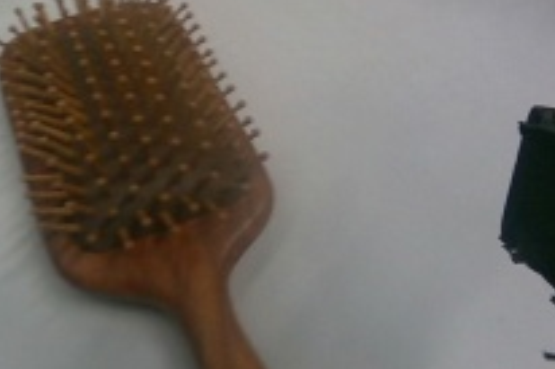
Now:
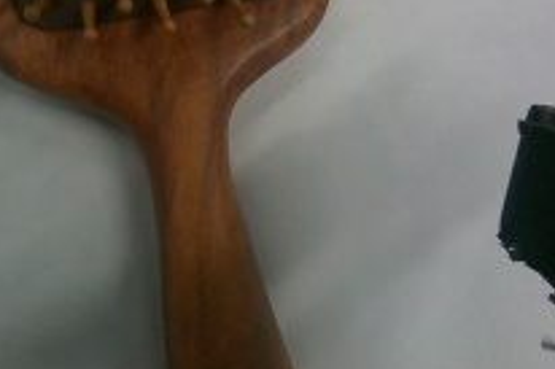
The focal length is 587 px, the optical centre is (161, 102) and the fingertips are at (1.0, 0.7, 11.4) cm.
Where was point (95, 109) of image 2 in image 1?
[138, 298]
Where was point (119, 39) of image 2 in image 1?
[146, 248]
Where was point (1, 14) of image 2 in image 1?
[68, 249]
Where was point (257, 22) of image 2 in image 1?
[230, 217]
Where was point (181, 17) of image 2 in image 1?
[182, 226]
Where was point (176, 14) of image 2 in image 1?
[178, 224]
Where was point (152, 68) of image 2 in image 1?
[170, 262]
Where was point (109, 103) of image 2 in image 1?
[146, 290]
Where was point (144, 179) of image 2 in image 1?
[182, 341]
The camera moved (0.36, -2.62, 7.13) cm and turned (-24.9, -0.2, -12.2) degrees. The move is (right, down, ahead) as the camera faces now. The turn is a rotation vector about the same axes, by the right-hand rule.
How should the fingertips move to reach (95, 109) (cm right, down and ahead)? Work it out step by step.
In image 1: (138, 298)
Lens distortion: small
With the camera's turn undone = (138, 298) rotated by (24.9, 0.2, 12.2) degrees = (129, 29)
Shift in y = 29 - 109 = -80 px
Pixels from centre = 29 - 102 = -73 px
Depth = (focal length × move down - pixels from centre × move ahead) / shift = (587 × (-2.62) - (-73) × 7.13) / (-80) = (-1537.94 - (-520.49)) / (-80) = -1017.45 / (-80) = 12.7 cm
Right of the camera = (x - centre x) × depth / focal length = (95 - 161) × 12.7 / 587 = -1.4 cm
Down from the camera = (y - centre y) × depth / focal length = (109 - 102) × 12.7 / 587 = 0.2 cm
From the fingertips = (right, down, depth) - fingertips = (-1.4, 0.2, 12.7) - (1.0, 0.7, 11.4) = (-2.4, -0.5, 1.3) cm
Would the fingertips close on that exact spot? no
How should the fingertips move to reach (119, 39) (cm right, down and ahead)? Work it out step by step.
In image 1: (146, 248)
Lens distortion: small
With the camera's turn undone = (146, 248) rotated by (24.9, 0.2, 12.2) degrees = (145, -16)
Shift in y = -16 - 39 = -55 px
Pixels from centre = -16 - 102 = -118 px
Depth = (focal length × move down - pixels from centre × move ahead) / shift = (587 × (-2.62) - (-118) × 7.13) / (-55) = (-1537.94 - (-841.34)) / (-55) = -696.6 / (-55) = 12.7 cm
Right of the camera = (x - centre x) × depth / focal length = (119 - 161) × 12.7 / 587 = -0.9 cm
Down from the camera = (y - centre y) × depth / focal length = (39 - 102) × 12.7 / 587 = -1.4 cm
From the fingertips = (right, down, depth) - fingertips = (-0.9, -1.4, 12.7) - (1.0, 0.7, 11.4) = (-1.9, -2.1, 1.3) cm
Would the fingertips close on that exact spot? no
